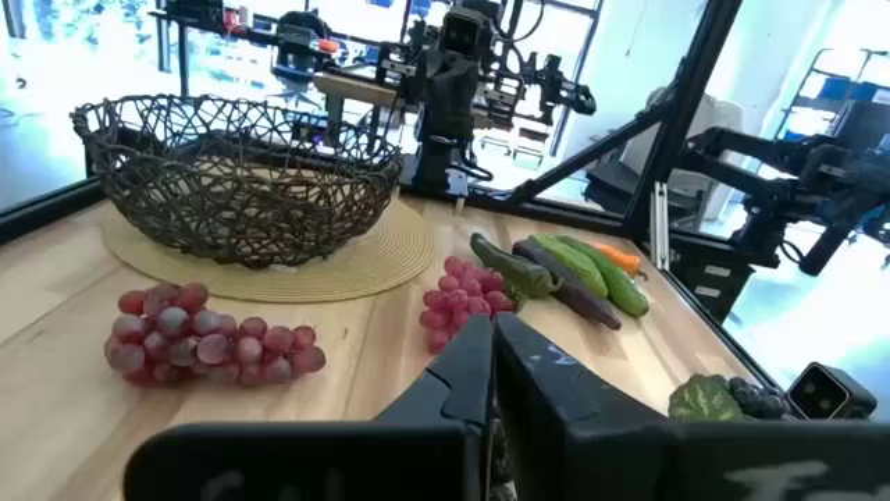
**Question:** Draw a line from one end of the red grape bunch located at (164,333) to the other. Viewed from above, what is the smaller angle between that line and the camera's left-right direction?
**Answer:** ~8°

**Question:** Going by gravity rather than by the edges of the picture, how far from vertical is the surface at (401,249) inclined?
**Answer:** ~89°

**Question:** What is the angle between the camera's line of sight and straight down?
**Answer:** ~65°

